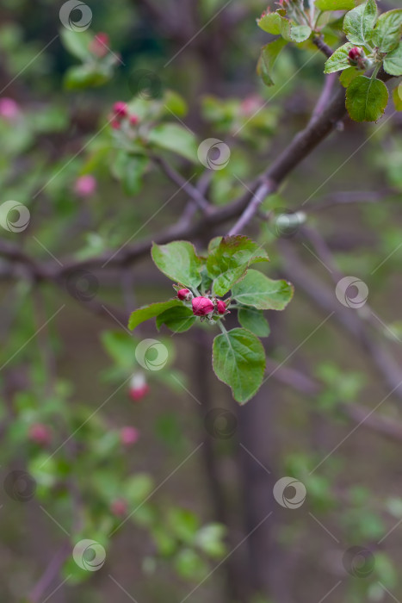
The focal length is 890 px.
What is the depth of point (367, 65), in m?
0.487
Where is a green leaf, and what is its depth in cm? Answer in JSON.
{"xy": [239, 362], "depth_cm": 49.0}
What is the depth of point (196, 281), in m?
0.508
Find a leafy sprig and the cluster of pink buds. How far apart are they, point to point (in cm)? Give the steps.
Leafy sprig: at (206, 297), depth ≈ 48.1 cm
Cluster of pink buds: at (208, 307), depth ≈ 47.3 cm
Offset in the image plane ≈ 0.5 cm
Depth offset = 48.1 − 47.3 = 0.8 cm
Distance = √(offset in the image plane² + depth offset²) = √(0.5² + 0.8²) = 0.9 cm
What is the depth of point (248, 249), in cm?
49.6
